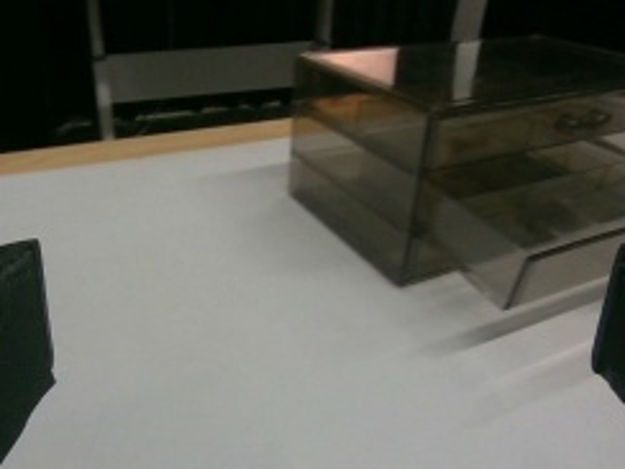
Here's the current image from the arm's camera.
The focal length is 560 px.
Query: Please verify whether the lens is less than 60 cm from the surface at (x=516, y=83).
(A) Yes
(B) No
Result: A
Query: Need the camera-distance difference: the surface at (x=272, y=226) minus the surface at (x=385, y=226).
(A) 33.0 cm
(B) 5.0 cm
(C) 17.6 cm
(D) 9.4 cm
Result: B
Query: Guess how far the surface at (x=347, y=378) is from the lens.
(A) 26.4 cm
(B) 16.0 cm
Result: A
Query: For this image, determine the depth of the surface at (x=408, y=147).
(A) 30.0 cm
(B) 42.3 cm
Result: A
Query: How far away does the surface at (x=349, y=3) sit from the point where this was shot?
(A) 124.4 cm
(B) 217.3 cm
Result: B
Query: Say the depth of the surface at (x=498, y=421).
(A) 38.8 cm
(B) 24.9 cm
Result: B
